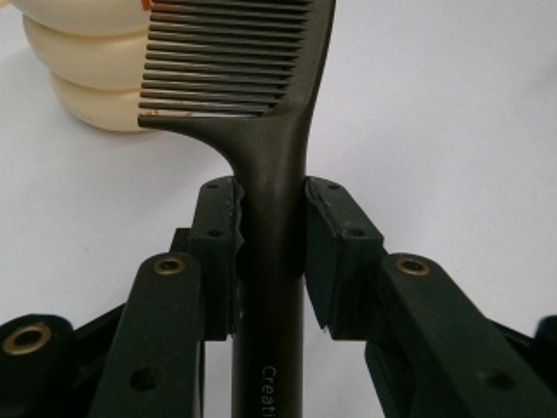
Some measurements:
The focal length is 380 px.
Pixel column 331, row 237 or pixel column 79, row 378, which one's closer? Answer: Pixel column 79, row 378.
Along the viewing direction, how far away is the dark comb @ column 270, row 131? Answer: Around 3.7 inches.
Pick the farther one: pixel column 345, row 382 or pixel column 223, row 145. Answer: Pixel column 345, row 382.
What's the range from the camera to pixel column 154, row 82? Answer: Around 3.7 inches.
